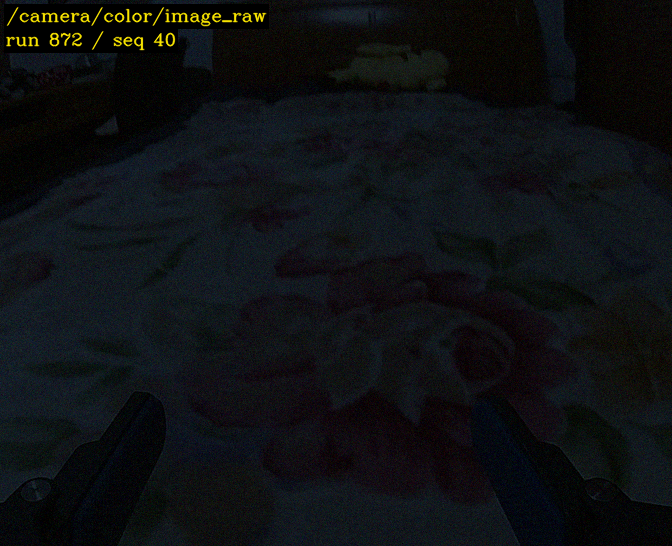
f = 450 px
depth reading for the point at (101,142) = 170.5 centimetres
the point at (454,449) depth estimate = 26.4 centimetres
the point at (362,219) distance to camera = 62.8 centimetres
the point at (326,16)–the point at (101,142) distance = 119.6 centimetres
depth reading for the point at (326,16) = 191.9 centimetres
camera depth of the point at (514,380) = 32.1 centimetres
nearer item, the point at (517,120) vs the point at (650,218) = The point at (650,218)
